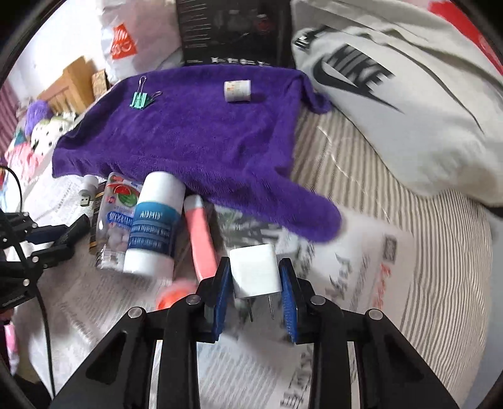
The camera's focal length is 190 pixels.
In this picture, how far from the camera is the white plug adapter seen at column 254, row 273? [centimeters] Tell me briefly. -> Somewhere near 9.7 centimeters.
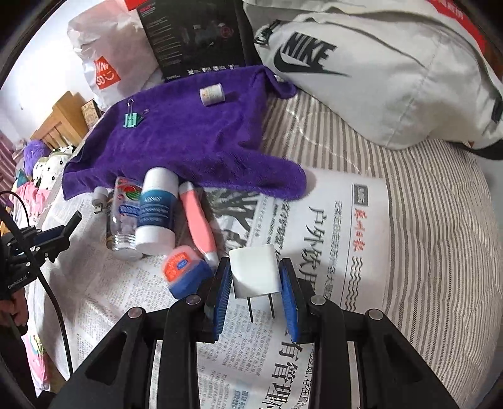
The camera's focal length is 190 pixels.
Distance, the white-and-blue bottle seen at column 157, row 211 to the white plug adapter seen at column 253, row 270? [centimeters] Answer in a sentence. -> It comes to 9.6 centimeters.
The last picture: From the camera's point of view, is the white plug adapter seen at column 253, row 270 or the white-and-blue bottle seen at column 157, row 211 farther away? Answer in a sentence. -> The white-and-blue bottle is deeper.
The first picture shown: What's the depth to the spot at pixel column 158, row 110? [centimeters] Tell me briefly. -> 22.1 centimeters.
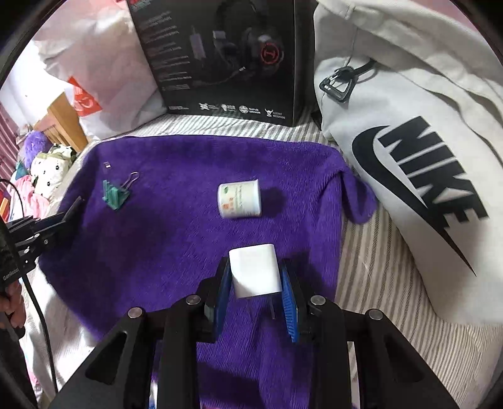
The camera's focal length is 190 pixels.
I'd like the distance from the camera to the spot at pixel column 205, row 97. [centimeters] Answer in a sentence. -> Its depth is about 22.6 centimeters.
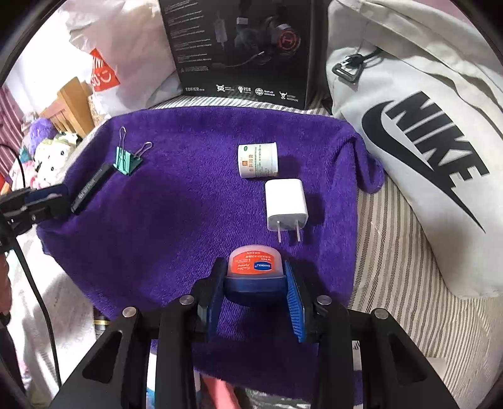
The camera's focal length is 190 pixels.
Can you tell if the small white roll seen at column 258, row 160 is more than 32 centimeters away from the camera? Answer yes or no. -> No.
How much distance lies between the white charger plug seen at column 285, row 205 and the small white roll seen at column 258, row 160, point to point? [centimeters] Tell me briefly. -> Straight line: 4.7 centimeters.
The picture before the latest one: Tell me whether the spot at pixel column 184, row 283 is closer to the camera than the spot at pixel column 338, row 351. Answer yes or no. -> No.
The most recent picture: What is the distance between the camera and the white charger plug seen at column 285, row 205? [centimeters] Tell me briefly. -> Somewhere near 12.3 centimeters.
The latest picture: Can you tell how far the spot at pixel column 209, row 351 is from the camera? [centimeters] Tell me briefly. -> 9.9 centimeters or so.
